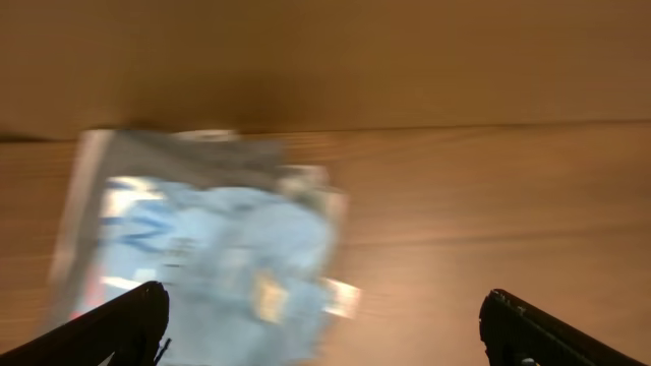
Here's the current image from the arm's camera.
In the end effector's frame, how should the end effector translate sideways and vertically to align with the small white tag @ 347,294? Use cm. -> right 2.5, down 22.6
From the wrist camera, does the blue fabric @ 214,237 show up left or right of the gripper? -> left
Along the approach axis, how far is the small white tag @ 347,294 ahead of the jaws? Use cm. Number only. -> 23.1
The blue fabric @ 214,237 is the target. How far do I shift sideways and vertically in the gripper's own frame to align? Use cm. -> left 10.3, down 10.6
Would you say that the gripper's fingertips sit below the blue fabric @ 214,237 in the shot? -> yes
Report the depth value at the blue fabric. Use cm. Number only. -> 30.4
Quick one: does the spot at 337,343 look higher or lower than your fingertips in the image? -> lower
